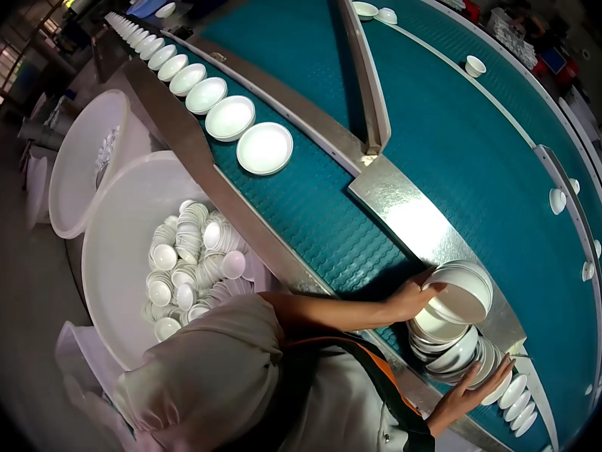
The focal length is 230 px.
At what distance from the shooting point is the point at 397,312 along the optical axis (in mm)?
297

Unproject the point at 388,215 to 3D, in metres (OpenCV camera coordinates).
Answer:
(0.163, -0.019, 0.410)

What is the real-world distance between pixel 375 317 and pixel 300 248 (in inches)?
8.21

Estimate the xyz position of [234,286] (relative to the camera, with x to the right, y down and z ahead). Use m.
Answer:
(-0.258, 0.235, 0.856)

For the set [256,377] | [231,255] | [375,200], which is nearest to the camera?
[256,377]

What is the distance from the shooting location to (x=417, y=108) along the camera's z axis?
47.0 cm

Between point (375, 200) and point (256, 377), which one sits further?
point (375, 200)

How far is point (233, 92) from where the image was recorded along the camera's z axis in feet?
1.72

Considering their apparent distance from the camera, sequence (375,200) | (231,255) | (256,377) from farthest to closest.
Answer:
(231,255), (375,200), (256,377)

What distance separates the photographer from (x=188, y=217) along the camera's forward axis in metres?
0.96

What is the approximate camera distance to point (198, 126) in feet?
1.54

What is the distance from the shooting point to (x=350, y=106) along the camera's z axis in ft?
1.62

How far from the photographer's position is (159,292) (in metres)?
0.84

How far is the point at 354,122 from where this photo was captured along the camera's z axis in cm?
48.8

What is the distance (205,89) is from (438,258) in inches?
26.26

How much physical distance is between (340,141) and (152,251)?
96.9 cm

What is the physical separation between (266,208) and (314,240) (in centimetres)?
12.0

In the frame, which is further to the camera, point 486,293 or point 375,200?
point 375,200

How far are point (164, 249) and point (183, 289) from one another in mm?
204

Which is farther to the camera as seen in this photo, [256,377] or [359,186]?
[359,186]

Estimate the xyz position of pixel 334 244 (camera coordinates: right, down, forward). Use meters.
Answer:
(0.067, 0.037, 0.452)

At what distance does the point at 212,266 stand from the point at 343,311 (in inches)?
27.62

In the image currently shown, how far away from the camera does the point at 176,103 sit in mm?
485
